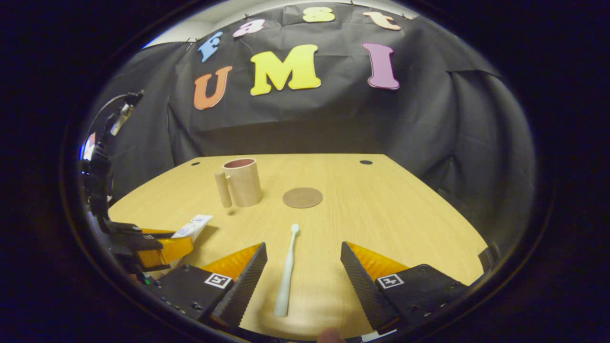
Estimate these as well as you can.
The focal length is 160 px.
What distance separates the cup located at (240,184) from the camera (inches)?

around 11.6in

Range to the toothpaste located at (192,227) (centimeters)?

around 18.8cm

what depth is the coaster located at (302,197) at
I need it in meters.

around 0.351m

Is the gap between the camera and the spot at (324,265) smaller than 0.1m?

no

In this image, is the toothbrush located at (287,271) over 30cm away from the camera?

no

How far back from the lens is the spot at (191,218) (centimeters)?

around 25.4cm

